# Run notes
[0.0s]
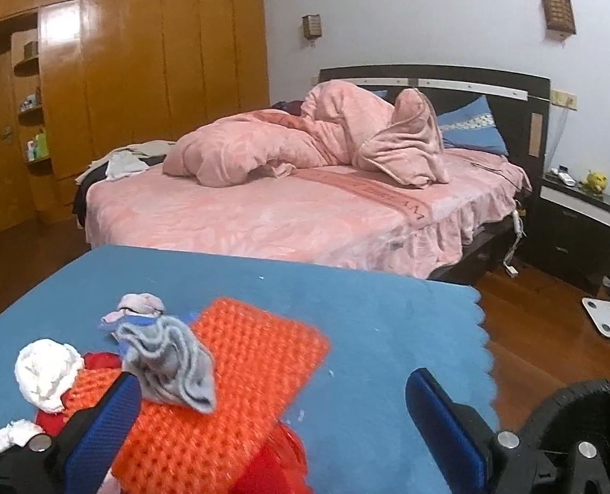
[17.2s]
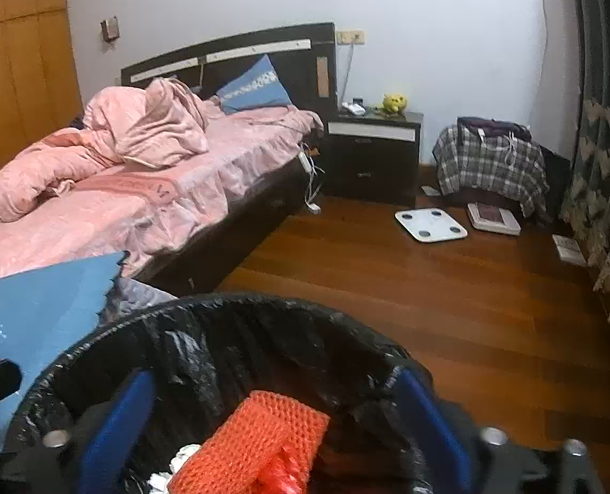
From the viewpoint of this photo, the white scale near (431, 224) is 1.51 meters away.
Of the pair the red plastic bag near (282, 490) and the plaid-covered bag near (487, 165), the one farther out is the plaid-covered bag.
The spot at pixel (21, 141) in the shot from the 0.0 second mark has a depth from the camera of 2.05 meters.
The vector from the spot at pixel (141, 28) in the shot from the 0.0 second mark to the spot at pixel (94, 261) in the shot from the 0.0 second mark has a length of 2.98 meters.
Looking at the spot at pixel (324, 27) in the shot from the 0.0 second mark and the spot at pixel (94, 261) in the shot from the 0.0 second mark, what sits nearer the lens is the spot at pixel (94, 261) in the shot from the 0.0 second mark.
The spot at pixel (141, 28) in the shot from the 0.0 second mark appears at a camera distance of 2.26 meters.
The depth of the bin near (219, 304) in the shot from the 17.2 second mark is 0.33 meters.
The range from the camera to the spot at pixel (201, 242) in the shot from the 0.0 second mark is 0.60 meters.
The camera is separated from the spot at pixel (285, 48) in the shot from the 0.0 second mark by 2.99 meters.
